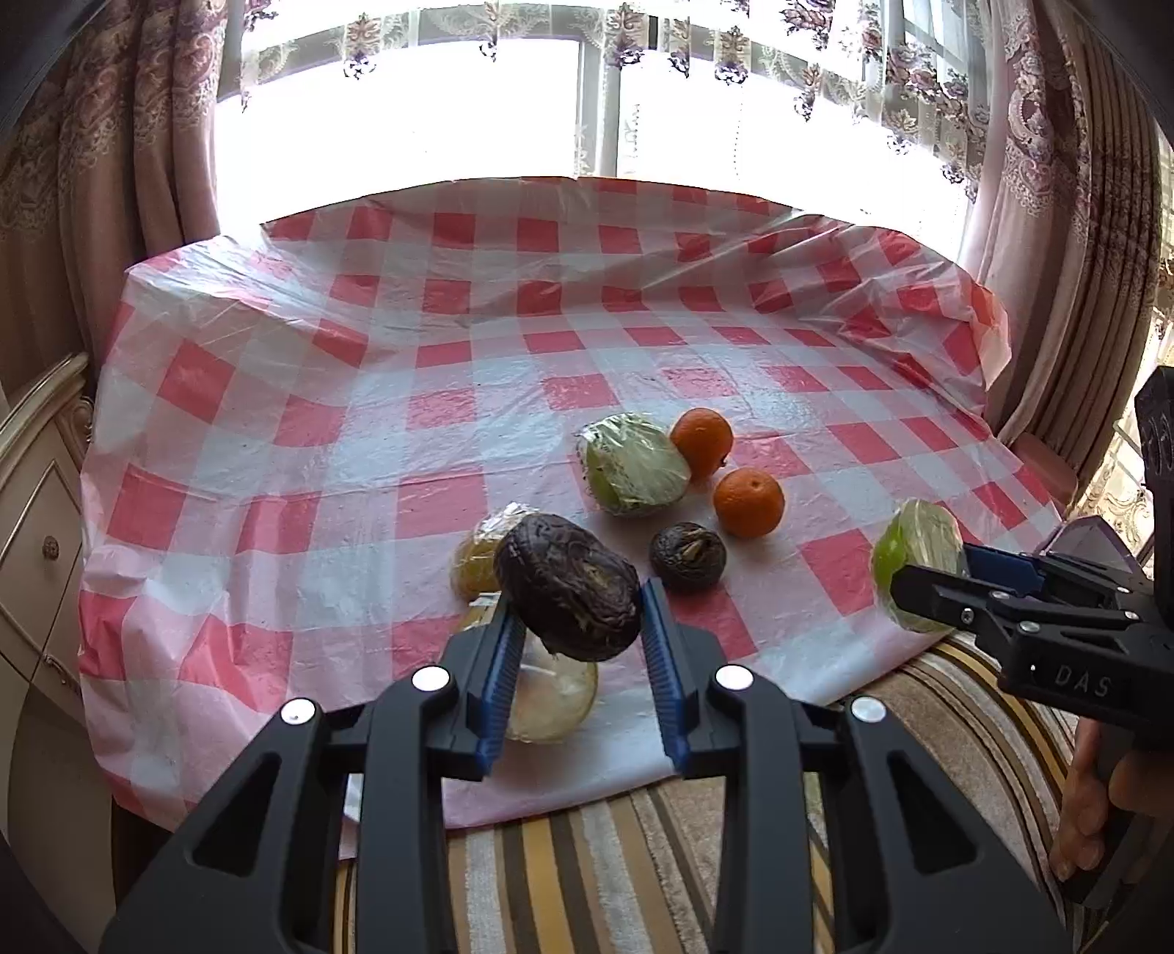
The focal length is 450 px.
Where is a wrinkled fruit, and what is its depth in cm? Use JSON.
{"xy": [572, 591], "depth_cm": 10.2}
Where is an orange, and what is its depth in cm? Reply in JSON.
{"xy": [748, 498], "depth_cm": 23.6}
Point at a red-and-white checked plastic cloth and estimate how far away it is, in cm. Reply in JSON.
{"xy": [320, 398], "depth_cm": 34.3}
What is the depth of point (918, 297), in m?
0.414
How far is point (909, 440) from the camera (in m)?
0.348
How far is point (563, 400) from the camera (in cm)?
36.2
